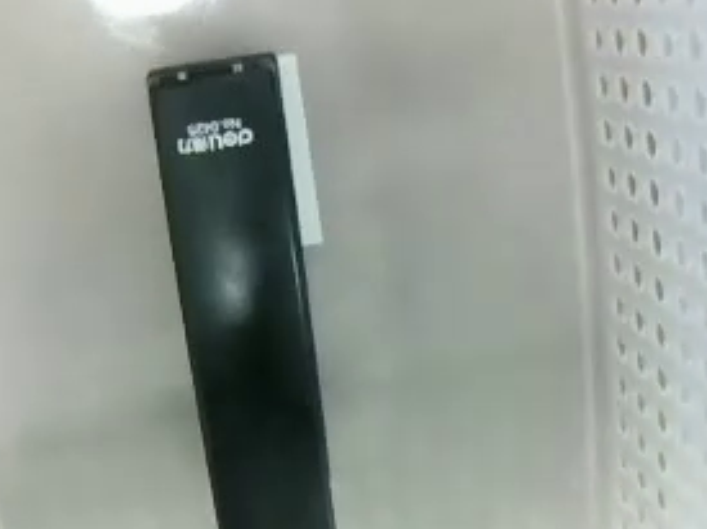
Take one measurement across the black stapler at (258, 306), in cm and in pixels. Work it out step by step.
Actual size ≈ 2.8 cm
Endpoints: (183, 316), (308, 300)
Size in pixels = sqrt((308 - 183)^2 + (316 - 300)^2) = 126 px
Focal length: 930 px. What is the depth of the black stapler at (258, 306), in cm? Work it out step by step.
Distance from the camera = focal length * actual size / size in pixels = 930 * 2.8 / 126 = 20.7 cm
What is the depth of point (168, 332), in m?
0.25
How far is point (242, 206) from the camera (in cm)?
20.2
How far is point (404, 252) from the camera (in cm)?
24.7
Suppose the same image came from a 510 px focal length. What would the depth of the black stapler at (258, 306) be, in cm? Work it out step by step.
Distance from the camera = focal length * actual size / size in pixels = 510 * 2.8 / 126 = 11.3 cm
